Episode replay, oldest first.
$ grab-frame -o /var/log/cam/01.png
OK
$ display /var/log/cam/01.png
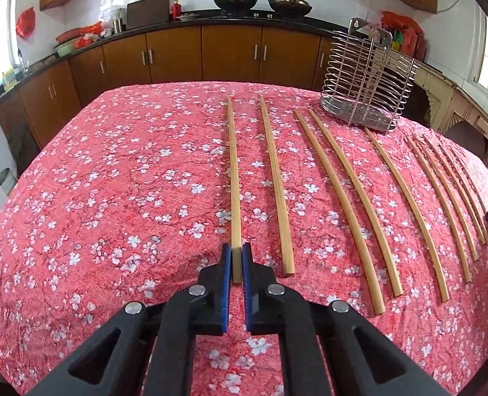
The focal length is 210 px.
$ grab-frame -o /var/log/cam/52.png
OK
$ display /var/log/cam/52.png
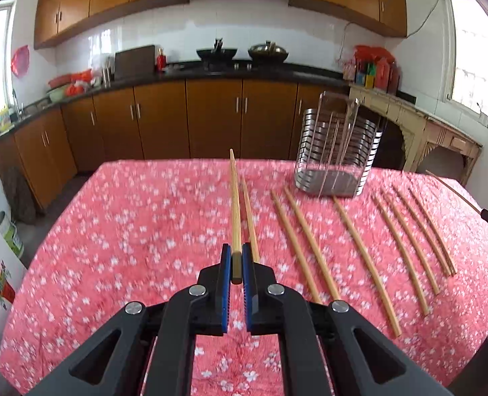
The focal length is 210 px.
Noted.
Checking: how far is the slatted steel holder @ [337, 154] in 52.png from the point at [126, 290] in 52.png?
355 millimetres
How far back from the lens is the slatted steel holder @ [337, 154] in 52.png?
313 millimetres
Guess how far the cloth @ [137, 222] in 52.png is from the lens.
267 millimetres
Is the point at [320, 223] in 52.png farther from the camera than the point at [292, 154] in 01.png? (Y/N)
Y
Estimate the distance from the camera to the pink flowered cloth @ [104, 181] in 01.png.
158 millimetres
